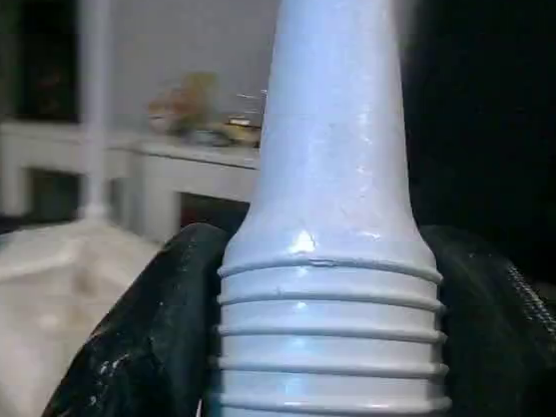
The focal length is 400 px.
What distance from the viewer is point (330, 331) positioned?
0.07 metres

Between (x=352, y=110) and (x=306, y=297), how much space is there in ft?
0.14

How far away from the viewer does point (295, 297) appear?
71 millimetres

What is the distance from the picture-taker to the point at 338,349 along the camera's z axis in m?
0.07

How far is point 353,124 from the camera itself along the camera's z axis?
8.5cm

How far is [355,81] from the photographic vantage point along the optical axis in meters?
0.09

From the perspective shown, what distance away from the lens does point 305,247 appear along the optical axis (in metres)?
0.07

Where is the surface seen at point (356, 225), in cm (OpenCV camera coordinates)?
(1.5, 0.3, 7.5)

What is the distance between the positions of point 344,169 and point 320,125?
12mm

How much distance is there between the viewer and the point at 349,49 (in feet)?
0.30

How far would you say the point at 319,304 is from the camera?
70 mm

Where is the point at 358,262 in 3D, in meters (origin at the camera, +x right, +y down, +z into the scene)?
(0.015, 0.010, 0.072)

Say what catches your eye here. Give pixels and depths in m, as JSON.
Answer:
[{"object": "leg", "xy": [328, 269], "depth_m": 0.072}]

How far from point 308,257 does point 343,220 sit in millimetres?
10

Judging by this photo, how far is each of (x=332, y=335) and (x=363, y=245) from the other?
17 millimetres
